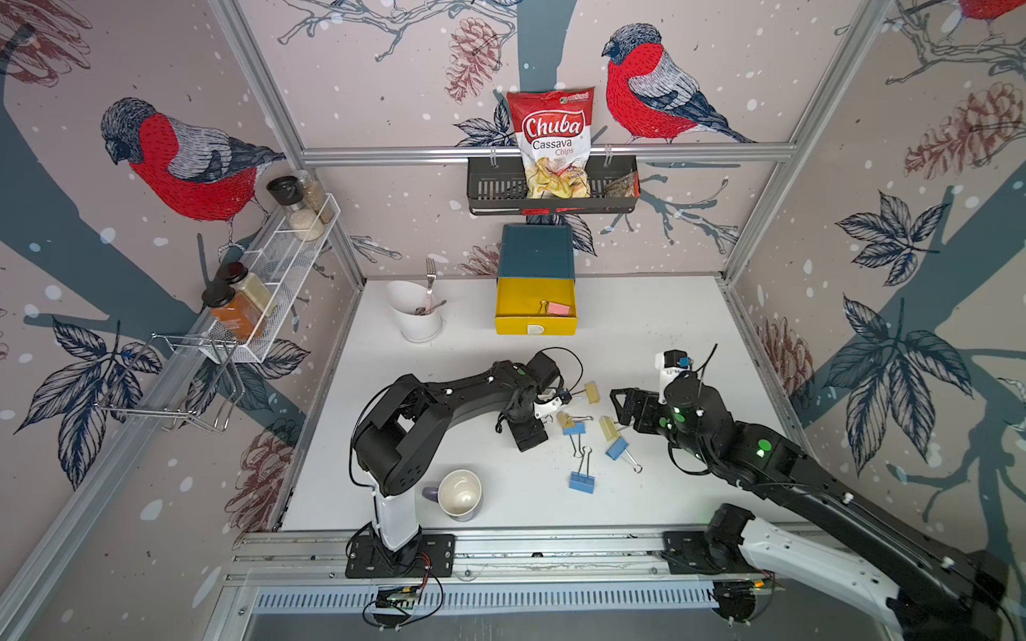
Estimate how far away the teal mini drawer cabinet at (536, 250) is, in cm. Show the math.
Edge pixels: (498, 250), (574, 250)
Real size: about 19.3 cm
Size in pixels = 574 - 498 = 76 px
Focal length: about 390 px
Depth = focal length * real size / size in pixels = 390 * 19.3 / 76 = 99.0 cm
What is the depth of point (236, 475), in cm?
76.8
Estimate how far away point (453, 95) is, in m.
0.878
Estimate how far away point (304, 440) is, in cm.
95.3
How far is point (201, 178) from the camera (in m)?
0.699
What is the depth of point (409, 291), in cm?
104.3
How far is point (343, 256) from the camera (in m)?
1.180
